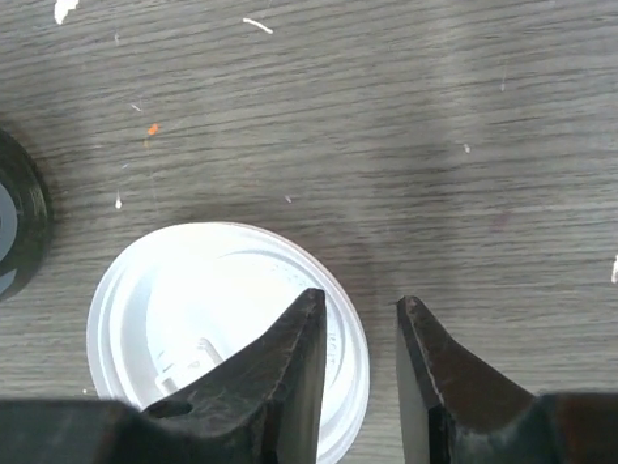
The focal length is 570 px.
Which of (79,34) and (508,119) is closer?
(508,119)

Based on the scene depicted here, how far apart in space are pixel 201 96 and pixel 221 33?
2.0 cm

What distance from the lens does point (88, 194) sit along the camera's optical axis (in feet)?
0.661

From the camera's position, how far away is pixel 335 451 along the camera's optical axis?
0.182 m

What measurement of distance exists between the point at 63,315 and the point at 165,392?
0.165ft

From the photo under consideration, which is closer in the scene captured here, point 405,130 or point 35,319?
point 405,130

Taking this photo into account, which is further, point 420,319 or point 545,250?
point 545,250

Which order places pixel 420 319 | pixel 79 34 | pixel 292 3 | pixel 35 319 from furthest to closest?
pixel 35 319, pixel 79 34, pixel 292 3, pixel 420 319

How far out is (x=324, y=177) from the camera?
0.566ft

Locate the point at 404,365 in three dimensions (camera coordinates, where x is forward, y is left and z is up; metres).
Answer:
(0.122, -0.021, -0.029)

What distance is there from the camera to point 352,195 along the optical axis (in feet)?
0.561

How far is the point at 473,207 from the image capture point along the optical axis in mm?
160

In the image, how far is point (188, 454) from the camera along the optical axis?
4.5 centimetres

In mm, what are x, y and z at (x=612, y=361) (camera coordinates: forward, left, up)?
(157, -90, -38)

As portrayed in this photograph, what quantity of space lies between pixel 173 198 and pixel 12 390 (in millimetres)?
114

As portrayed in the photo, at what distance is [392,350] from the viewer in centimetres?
17.9

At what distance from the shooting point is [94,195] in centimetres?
20.1

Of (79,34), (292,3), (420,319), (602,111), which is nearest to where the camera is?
(420,319)

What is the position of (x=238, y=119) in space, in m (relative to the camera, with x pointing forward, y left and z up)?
(0.177, 0.021, 0.034)

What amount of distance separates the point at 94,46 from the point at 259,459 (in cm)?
16.0

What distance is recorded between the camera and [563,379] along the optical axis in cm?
16.3

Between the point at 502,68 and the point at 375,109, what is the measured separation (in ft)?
0.121

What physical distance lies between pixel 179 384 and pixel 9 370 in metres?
0.080
